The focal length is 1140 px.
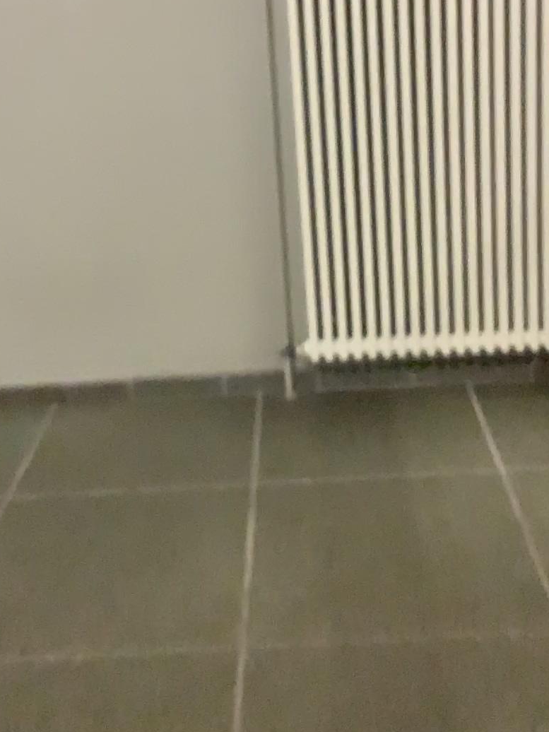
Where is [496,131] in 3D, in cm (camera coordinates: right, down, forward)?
(66, -69, 333)

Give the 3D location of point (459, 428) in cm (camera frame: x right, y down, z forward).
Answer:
(55, 18, 340)

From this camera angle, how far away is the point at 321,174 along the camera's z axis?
3413 mm

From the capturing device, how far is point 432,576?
105 inches

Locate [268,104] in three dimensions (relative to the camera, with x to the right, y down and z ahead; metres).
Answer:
(-0.02, -0.80, 3.43)

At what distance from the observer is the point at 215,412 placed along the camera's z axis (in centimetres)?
364

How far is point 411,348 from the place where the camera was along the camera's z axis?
11.9ft

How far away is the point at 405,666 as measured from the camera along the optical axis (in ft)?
7.76

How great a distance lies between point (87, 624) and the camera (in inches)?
102

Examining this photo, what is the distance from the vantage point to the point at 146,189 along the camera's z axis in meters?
3.53

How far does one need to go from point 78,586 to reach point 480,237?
5.21 feet

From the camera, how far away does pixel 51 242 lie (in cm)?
360

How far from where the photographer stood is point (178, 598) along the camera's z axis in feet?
8.72
